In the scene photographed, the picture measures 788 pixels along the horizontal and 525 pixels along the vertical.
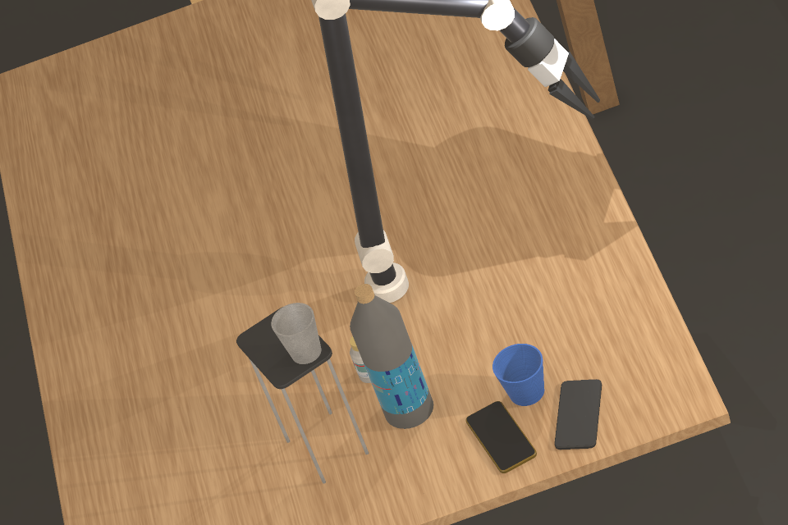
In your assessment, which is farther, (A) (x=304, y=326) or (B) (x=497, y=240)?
(B) (x=497, y=240)

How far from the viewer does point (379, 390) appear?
3.929m

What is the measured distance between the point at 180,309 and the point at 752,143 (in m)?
1.612

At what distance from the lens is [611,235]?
4.178 metres

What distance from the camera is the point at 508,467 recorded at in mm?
3862

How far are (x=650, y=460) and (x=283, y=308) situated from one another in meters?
1.280

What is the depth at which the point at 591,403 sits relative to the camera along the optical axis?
3.913 meters

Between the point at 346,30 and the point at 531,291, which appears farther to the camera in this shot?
the point at 531,291

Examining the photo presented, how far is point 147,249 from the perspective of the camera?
14.631 ft

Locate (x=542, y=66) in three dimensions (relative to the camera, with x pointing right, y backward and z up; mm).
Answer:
(255, -3955, 335)

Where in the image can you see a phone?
(578, 414)

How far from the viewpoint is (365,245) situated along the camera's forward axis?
4.117 metres

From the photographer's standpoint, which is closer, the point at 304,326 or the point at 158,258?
the point at 304,326

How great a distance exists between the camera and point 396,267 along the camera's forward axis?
165.74 inches

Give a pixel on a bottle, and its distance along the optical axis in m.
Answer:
(390,360), 3.861 m

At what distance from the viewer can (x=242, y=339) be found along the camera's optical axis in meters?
3.845

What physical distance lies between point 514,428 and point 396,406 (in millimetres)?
205

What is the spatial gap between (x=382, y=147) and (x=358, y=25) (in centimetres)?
38.0

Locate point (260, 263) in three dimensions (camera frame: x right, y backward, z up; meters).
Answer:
(-0.251, -4.355, -0.002)
